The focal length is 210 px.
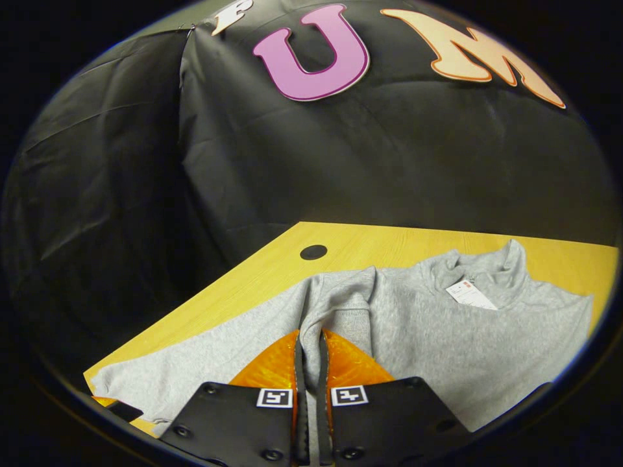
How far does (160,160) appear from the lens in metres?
0.537

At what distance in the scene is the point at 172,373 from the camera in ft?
0.539

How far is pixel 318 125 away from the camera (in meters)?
0.398

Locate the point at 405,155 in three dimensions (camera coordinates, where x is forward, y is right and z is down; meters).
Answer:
(0.343, 0.180, -0.169)

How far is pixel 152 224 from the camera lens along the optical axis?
53.7 cm

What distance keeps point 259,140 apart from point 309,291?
1.493ft

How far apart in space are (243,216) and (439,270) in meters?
0.605

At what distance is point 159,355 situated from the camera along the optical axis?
0.633 feet

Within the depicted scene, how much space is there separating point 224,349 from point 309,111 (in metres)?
0.519

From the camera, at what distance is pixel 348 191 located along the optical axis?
0.452 m

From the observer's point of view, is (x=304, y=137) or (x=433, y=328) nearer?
(x=433, y=328)

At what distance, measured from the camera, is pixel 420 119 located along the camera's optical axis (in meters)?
0.287

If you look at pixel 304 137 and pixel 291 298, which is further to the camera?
pixel 304 137

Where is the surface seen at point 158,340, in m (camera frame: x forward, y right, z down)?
(0.238, -0.265, 0.207)

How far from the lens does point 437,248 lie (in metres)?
0.335

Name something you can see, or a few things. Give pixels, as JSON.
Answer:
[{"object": "sleeve cuff", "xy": [342, 321]}]

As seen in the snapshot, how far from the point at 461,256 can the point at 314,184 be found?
36.4cm
